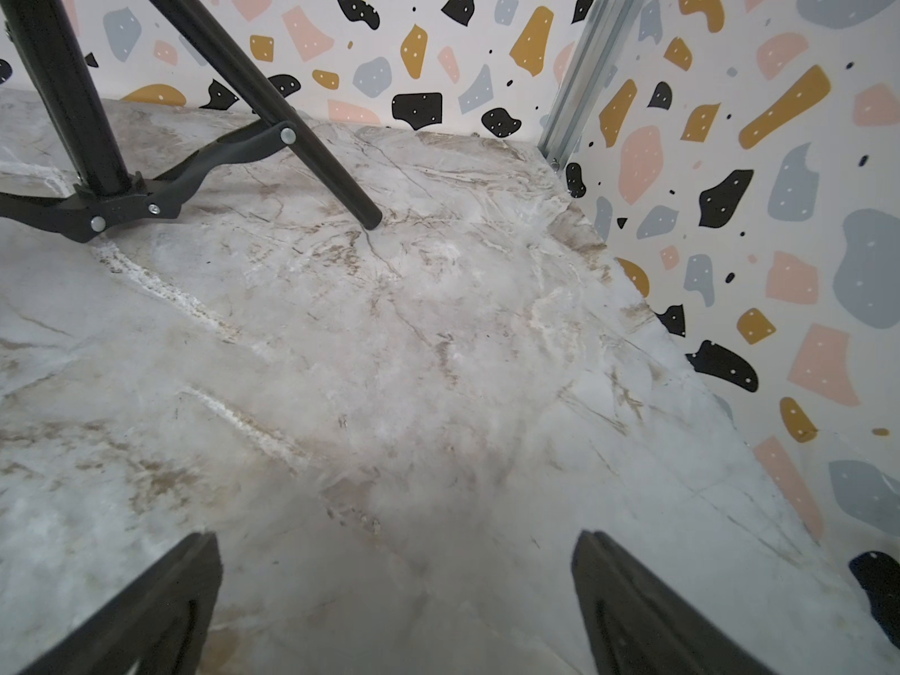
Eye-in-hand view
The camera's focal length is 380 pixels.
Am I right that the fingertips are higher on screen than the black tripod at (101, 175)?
No.
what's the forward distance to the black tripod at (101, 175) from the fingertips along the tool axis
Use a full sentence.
The gripper's remaining advance to be level with the black tripod at (101, 175) is 15.4 cm.
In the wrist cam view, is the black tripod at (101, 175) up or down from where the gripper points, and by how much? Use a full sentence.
In the eye-in-hand camera, the up/down gap between the gripper's aim and the black tripod at (101, 175) is 6.9 cm up.
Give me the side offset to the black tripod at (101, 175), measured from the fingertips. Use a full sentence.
Seen from the wrist camera, the black tripod at (101, 175) is offset from the fingertips by 16.2 cm to the left.
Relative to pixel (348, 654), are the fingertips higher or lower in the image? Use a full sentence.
In the image, the fingertips appear higher than pixel (348, 654).
